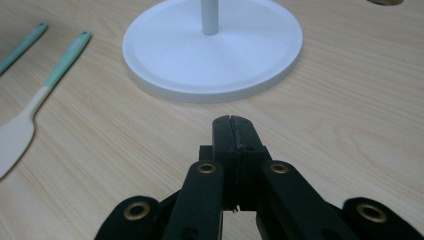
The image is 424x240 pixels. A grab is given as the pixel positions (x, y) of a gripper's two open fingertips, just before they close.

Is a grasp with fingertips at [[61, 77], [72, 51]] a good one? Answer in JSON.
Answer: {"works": false, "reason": "too_narrow"}

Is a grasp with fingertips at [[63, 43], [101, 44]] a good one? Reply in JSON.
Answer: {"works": true}

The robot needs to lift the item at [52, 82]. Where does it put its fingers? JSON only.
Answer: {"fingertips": [[53, 63], [81, 64]]}

